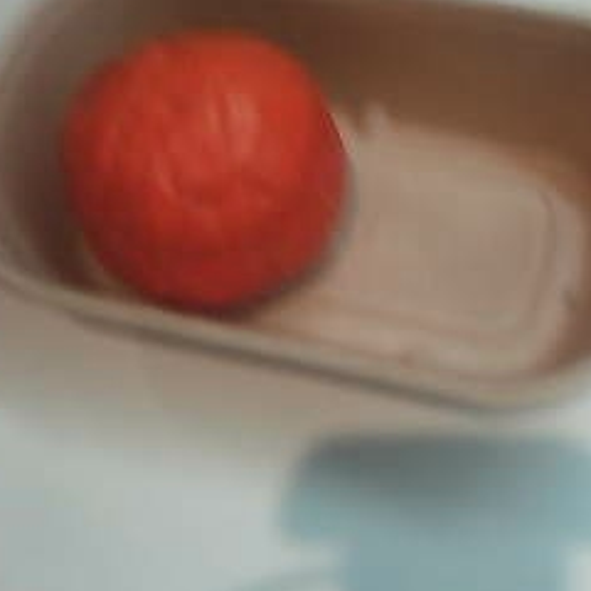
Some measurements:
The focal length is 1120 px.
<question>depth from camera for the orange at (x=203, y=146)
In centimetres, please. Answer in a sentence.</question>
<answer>The range from the camera to the orange at (x=203, y=146) is 26.7 cm.</answer>
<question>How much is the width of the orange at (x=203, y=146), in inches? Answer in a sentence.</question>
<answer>The true width of the orange at (x=203, y=146) is 2.7 in.</answer>
